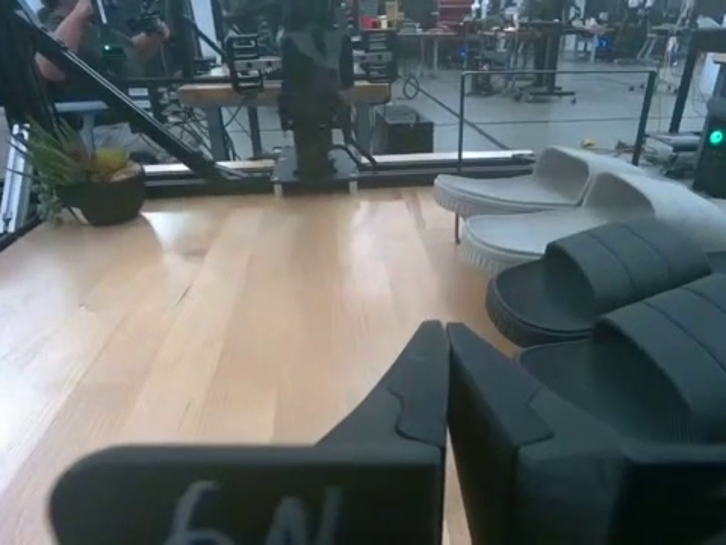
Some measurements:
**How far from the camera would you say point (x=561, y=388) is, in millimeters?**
Roughly 220 mm.

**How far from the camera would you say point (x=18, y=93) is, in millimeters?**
Roughly 641 mm.

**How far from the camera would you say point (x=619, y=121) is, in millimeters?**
Roughly 4448 mm.

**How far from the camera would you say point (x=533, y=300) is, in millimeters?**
Roughly 288 mm.

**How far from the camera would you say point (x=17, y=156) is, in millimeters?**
Roughly 645 mm.

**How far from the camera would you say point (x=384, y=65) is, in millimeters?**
Roughly 562 mm.

